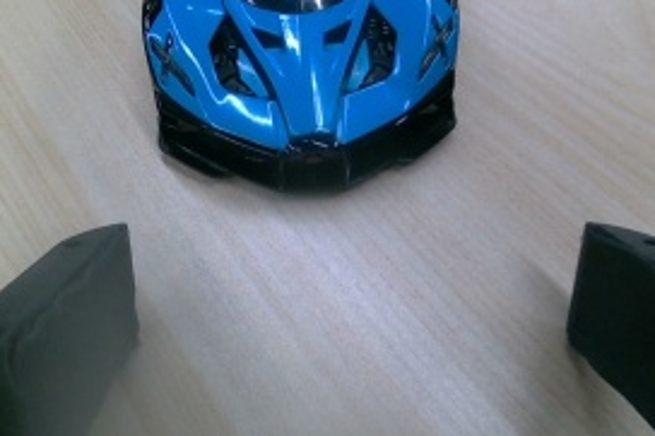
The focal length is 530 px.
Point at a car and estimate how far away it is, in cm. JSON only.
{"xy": [302, 39], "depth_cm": 11.1}
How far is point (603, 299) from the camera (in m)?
0.08
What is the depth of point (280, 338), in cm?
10.4
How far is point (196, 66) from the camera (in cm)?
10.9
